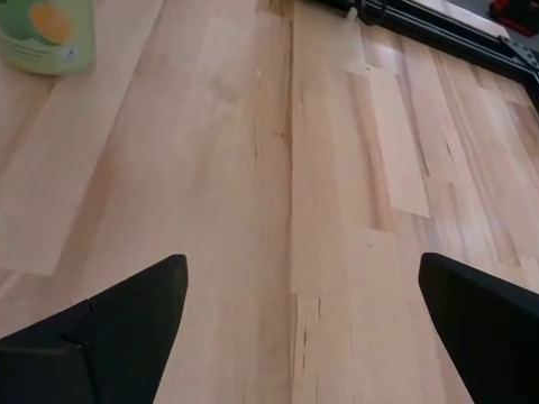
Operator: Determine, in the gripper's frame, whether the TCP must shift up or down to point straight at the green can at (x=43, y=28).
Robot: up
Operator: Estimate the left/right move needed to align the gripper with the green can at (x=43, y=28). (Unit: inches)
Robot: left 6.3 inches
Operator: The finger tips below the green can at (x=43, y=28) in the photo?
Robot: yes
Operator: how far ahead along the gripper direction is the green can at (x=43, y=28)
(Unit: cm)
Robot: 16.2 centimeters
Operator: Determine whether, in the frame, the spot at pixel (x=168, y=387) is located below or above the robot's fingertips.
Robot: below
